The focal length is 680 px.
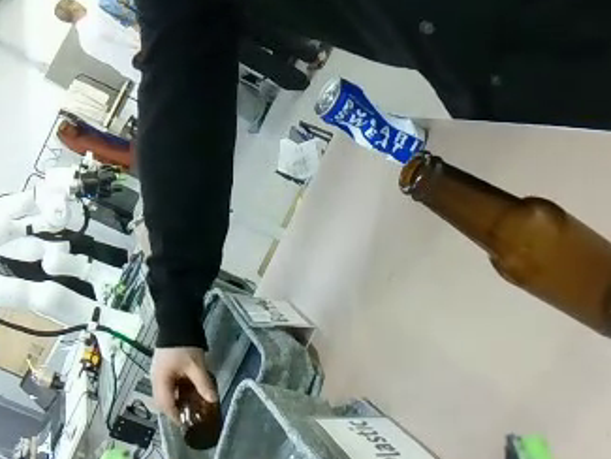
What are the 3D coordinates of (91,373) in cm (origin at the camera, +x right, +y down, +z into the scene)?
(-82.4, 54.6, 247.9)

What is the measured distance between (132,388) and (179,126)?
5.717 ft

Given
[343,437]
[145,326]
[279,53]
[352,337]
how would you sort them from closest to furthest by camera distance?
1. [343,437]
2. [352,337]
3. [145,326]
4. [279,53]

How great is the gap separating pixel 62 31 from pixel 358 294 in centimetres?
547.9

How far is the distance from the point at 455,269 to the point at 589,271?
0.811 feet

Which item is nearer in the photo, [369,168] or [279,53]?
[369,168]

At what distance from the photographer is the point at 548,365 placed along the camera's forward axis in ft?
1.527

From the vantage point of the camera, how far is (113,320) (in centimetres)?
229.0

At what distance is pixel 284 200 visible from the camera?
11.240ft

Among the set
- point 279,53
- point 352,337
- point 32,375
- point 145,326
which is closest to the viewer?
point 352,337

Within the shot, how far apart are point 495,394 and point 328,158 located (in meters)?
0.600

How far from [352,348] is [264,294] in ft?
1.098

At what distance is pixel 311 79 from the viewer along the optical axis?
13.886 feet

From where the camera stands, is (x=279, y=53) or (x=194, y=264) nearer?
(x=194, y=264)

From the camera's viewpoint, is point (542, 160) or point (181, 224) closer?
point (542, 160)

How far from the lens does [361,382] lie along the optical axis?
0.682 m

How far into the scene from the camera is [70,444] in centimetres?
226.9

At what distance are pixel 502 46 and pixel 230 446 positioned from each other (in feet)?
1.624

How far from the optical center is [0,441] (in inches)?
197.65

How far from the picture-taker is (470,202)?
380 millimetres

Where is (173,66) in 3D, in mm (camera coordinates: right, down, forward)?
(-156, -194, 782)

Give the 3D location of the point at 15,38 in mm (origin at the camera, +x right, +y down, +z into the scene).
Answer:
(-2476, -1658, 5324)

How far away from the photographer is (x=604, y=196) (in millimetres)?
488
